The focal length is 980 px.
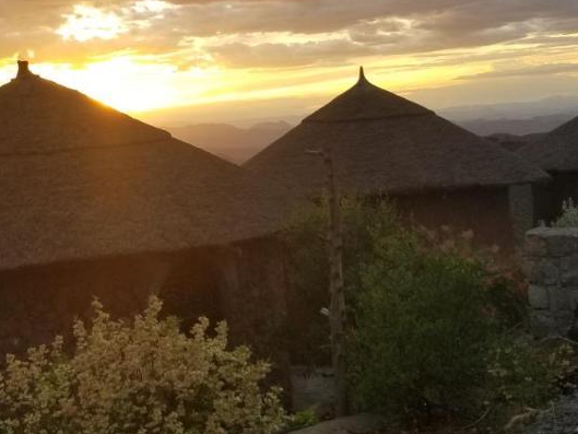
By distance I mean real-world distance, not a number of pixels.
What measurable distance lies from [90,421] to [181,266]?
7201mm

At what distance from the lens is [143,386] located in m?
7.34

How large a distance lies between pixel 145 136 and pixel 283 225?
273cm

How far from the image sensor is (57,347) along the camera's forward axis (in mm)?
7968

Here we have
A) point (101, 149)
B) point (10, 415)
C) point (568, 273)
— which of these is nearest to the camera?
point (10, 415)

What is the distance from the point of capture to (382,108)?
2222cm

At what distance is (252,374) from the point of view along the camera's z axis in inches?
308

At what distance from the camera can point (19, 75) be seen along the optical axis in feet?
49.3

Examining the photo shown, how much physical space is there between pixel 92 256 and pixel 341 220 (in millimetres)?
4759

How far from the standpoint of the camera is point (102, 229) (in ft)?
39.4

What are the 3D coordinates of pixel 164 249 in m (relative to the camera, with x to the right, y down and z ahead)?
(-1.55, 0.41, 12.09)

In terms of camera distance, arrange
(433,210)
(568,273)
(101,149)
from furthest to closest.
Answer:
1. (433,210)
2. (101,149)
3. (568,273)

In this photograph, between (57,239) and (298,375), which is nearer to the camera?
(57,239)

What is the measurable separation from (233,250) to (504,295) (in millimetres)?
3611

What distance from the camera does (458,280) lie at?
10.3 metres

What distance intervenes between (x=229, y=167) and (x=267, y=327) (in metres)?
2.72

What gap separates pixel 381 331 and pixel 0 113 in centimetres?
737

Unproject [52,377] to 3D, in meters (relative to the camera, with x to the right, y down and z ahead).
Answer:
(-1.91, 1.30, 7.80)

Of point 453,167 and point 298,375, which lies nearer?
point 298,375

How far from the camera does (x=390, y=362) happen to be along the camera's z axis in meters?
10.1

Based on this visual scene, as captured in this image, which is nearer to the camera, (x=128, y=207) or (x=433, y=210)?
(x=128, y=207)

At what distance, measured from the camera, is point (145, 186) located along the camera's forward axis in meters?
13.3

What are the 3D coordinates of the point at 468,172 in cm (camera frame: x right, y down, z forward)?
(351, -90, 1990)
